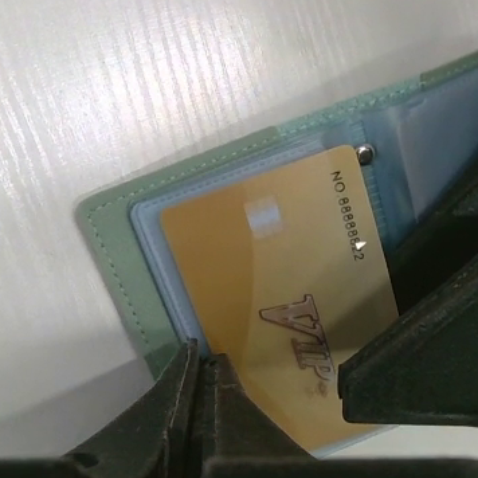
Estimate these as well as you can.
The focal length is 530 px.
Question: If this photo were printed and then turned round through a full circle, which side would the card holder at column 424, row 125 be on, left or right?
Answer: right

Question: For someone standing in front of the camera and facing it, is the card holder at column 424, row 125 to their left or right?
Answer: left

